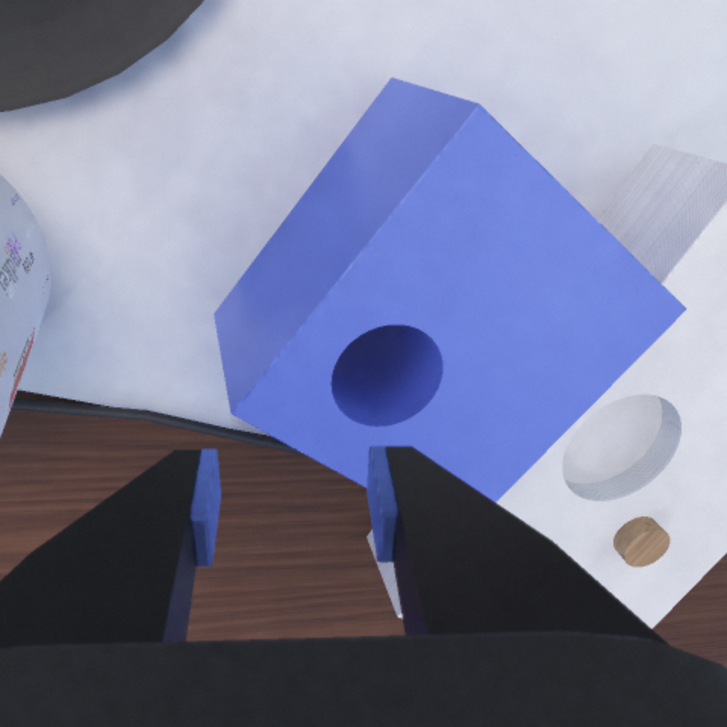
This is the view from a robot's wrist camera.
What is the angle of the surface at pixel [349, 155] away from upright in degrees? 0 degrees
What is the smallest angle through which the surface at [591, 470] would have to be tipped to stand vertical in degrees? 90 degrees
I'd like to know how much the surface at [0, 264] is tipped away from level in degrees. 89 degrees
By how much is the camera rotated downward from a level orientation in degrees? 58 degrees
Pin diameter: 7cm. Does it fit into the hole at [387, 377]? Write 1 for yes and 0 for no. 0
